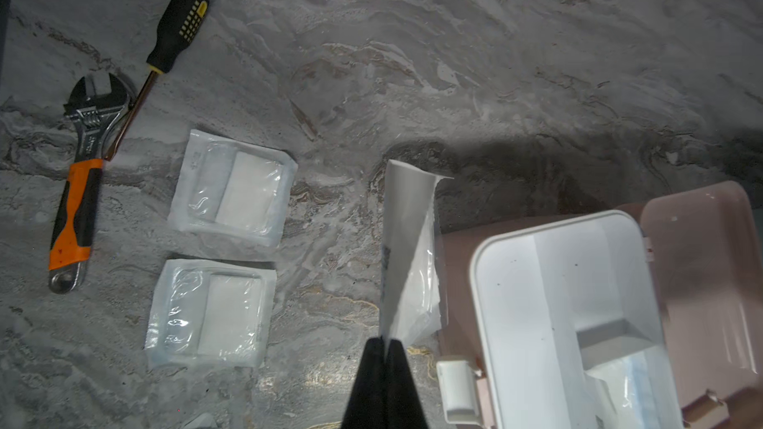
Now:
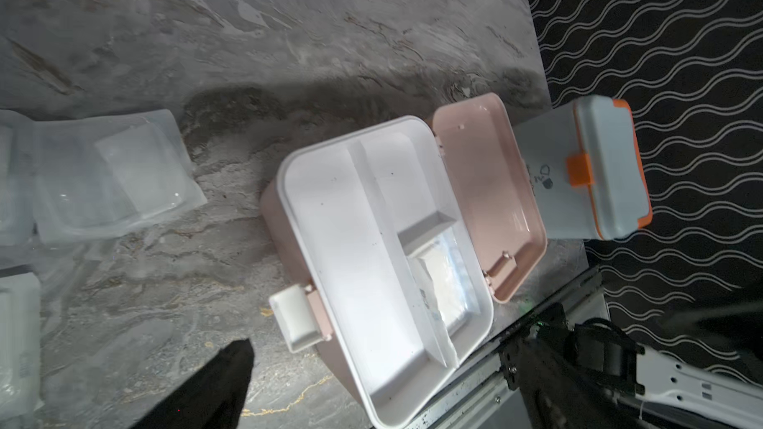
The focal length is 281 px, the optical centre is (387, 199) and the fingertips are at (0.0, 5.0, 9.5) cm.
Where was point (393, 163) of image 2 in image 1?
[580, 254]
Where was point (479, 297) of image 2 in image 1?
out of view
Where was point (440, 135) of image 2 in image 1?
[649, 235]
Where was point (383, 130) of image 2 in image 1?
[581, 223]
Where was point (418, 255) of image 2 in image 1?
[599, 373]
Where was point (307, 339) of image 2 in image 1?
[462, 414]
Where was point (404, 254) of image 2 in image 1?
[582, 364]
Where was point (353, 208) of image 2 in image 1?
[529, 295]
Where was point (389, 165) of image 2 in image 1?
[575, 256]
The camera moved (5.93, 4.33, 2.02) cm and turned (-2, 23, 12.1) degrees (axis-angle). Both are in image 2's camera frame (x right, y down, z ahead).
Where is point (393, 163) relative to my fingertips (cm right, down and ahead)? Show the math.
In image 1: (580, 254)
Lens distortion: small
With the camera's turn undone = (580, 254) rotated by (2, -23, -12.1) degrees = (449, 212)
Disparity in x = 449 - 393 = 56 px
Pixels from centre = 449 - 387 = 62 px
Depth = (focal length * move right - pixels from centre * move ahead) / disparity = (281 * 5.93 - 62 * 2.02) / 56 = (1666.33 - 125.24) / 56 = 1541.09 / 56 = 27.5 cm
Right of the camera: about 0.6 cm
Down from the camera: about -3.3 cm
Offset = (right, down, depth) - fingertips = (0.6, -3.3, 27.5) - (0.0, 5.0, 9.5) = (0.6, -8.3, 18.0) cm
Would the fingertips close on that exact spot? no
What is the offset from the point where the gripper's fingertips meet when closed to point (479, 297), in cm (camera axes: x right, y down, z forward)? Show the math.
In image 1: out of view, so can't triangulate
Estimated depth: about 29.9 cm
Right of the camera: about 9.8 cm
Down from the camera: about 9.8 cm
Offset = (right, down, depth) - fingertips = (9.8, 9.8, 29.9) - (0.0, 5.0, 9.5) = (9.8, 4.8, 20.4) cm
Would the fingertips close on that exact spot? no
